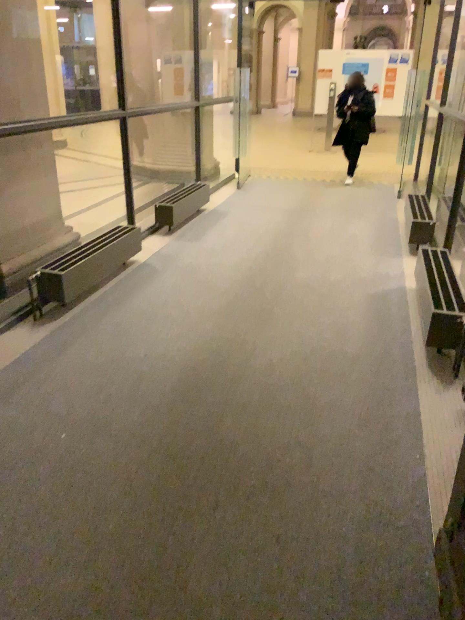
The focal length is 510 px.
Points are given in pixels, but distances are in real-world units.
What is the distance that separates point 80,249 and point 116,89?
58.6 inches

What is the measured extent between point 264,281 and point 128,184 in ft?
4.93

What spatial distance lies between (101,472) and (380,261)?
3.20 meters

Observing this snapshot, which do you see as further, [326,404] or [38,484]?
[326,404]

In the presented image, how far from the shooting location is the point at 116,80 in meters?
4.26

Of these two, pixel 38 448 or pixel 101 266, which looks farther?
pixel 101 266

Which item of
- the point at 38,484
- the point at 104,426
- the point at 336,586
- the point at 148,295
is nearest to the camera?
the point at 336,586

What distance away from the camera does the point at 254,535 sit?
1.77 m

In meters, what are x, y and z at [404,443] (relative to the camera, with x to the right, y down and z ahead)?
(0.75, 0.61, 2.23)

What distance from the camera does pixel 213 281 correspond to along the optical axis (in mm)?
3975

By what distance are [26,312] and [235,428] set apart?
5.69 ft

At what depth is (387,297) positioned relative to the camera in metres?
3.73

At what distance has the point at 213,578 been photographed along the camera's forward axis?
5.28 feet

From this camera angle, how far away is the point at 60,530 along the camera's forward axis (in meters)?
1.77

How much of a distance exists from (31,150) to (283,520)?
3.21 m

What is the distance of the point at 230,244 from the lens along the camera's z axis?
4.82 meters

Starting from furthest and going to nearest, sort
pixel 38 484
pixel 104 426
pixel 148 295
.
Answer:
pixel 148 295, pixel 104 426, pixel 38 484

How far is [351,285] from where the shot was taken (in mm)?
3938

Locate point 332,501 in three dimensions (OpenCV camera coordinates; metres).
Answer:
(0.37, 0.74, 1.92)

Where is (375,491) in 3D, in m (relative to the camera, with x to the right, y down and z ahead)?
(0.55, 0.72, 1.96)

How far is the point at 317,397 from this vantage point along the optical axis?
8.37 feet

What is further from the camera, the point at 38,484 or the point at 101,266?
the point at 101,266

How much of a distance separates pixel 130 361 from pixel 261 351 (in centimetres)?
74
